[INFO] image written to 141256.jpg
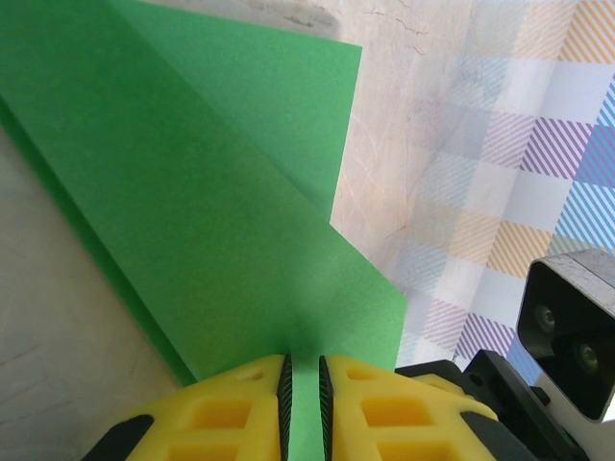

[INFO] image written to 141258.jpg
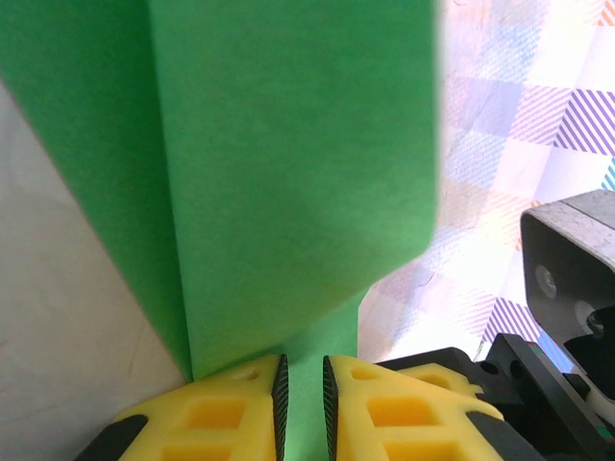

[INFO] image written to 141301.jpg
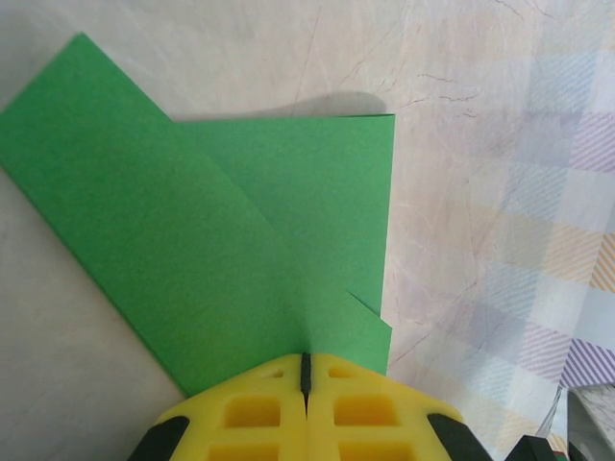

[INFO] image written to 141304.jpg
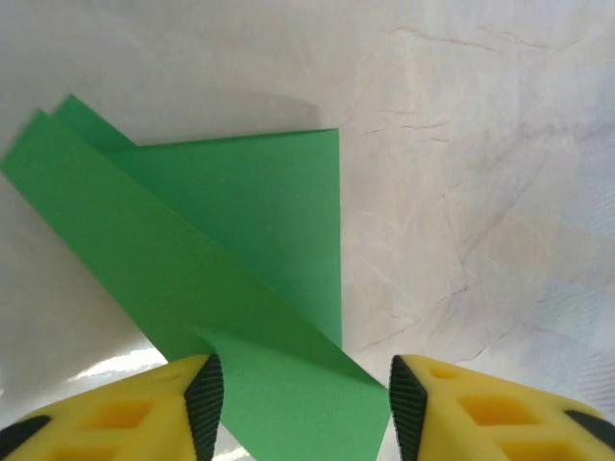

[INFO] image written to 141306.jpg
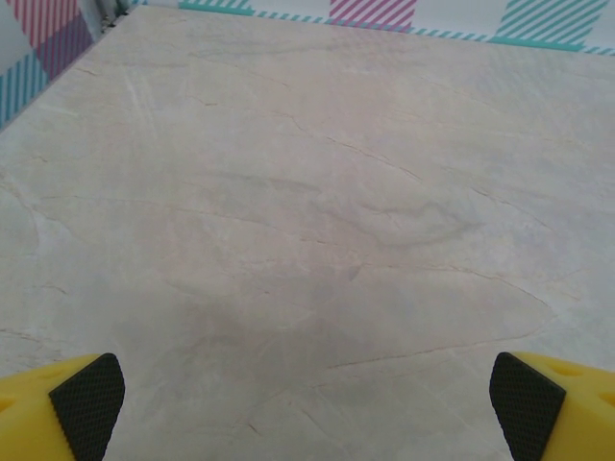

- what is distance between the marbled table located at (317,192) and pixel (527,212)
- ~5.1 in
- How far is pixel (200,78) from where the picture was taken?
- ~12.2 in
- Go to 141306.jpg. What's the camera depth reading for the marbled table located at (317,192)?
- ~9.2 in
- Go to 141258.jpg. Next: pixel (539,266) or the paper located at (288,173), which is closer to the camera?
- the paper located at (288,173)
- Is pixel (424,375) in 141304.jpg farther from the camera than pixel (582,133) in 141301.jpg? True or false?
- false
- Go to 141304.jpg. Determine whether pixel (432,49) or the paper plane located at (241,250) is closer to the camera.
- the paper plane located at (241,250)
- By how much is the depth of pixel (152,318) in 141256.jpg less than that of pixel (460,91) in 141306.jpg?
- 9.2 in
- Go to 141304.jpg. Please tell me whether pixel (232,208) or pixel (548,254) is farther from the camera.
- pixel (548,254)
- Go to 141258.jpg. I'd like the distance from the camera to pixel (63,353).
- ~2.1 in
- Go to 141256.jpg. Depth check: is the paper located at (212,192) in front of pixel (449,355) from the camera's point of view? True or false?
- true
